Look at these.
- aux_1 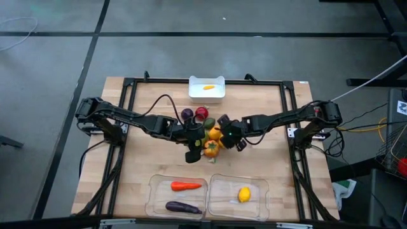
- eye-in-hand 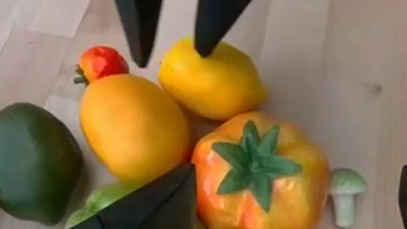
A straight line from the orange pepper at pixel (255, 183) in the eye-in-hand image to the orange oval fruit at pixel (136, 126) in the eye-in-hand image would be 0.075 m long.
